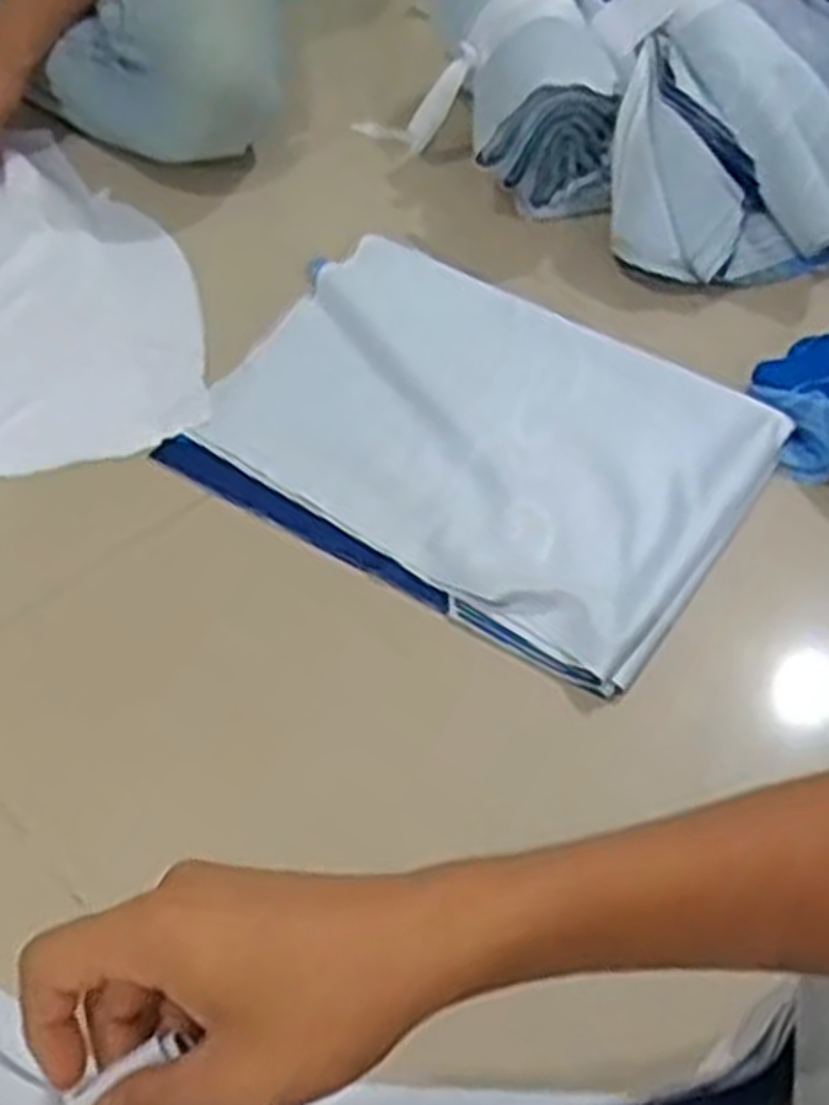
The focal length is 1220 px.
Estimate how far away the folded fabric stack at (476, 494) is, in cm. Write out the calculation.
Edges: (265, 336), (707, 575)
Real size: about 37.5 cm
Size in pixels = sqrt((707 - 265)^2 + (575 - 336)^2) = 502 px
Distance from the camera = focal length * real size / size in pixels = 1220 * 37.5 / 502 = 91.1 cm
